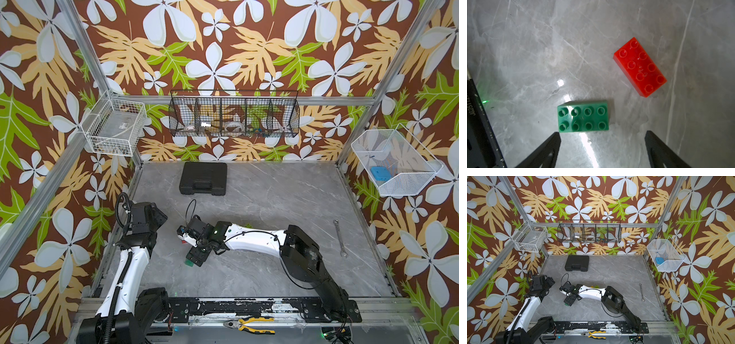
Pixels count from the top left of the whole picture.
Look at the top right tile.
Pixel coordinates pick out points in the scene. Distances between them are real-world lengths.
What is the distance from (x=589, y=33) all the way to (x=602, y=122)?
0.11m

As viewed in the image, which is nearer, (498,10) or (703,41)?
(703,41)

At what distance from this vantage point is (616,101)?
133 millimetres

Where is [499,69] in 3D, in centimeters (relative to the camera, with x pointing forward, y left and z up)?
(14.5, 15.7, 2.1)

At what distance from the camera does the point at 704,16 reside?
4.98 inches

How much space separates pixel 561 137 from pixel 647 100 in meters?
0.13

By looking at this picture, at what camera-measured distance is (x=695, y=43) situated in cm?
12.7

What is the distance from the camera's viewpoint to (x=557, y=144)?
0.09 metres

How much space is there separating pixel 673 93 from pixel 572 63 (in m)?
0.15

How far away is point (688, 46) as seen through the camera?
127mm

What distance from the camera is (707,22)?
12.6 centimetres

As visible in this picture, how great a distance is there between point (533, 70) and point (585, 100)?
89mm

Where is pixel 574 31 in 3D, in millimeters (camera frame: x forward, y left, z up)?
(138, 38, 71)

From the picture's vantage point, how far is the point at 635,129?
13.1 centimetres

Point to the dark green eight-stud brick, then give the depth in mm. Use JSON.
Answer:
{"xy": [582, 116], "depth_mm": 115}

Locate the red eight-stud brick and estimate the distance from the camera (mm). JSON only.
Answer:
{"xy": [640, 66], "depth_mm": 113}

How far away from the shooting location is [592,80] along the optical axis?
0.14 m
